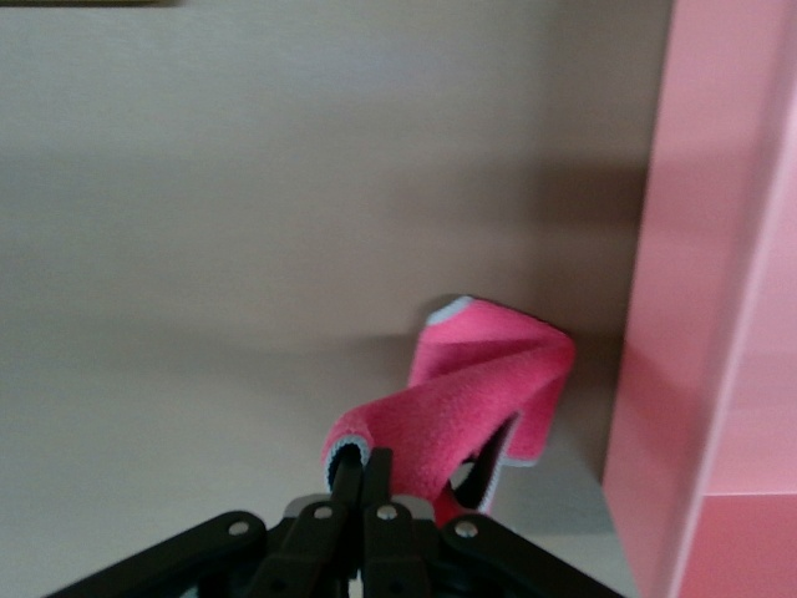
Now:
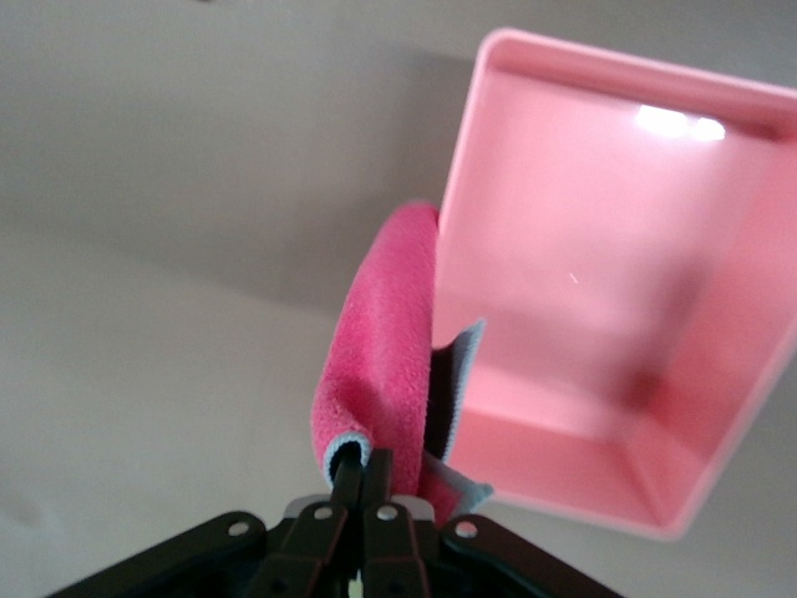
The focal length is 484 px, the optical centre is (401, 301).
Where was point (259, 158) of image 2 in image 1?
[319, 236]
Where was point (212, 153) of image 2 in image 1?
[244, 248]
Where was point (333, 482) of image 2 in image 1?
on the gripper
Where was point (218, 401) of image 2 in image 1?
hidden
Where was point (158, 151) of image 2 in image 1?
[161, 266]
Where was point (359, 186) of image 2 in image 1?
[485, 237]
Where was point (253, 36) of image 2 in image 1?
[268, 47]
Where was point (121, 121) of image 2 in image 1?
[93, 237]
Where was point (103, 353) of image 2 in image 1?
hidden
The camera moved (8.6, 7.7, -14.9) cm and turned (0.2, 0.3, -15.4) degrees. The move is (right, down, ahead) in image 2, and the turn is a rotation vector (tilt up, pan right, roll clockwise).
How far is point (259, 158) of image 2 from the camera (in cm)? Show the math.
Same point in image 1: (319, 236)
Lens distortion: small
Without the rotation = (319, 236) rotated by (-0.2, -0.3, 15.4) degrees = (336, 218)
Parallax in x = 336 - 259 = 77 px
Pixels from centre = 336 - 401 = -65 px
Depth = (focal length × move right - pixels from centre × move ahead) / parallax = (484 × 8.6 - (-65) × (-14.9)) / 77 = (4162.4 - 968.5) / 77 = 3193.9 / 77 = 41.5 cm
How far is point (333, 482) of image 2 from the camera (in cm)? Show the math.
Same point in image 1: it moves with the camera, so can't triangulate
Depth ≈ 14.0 cm
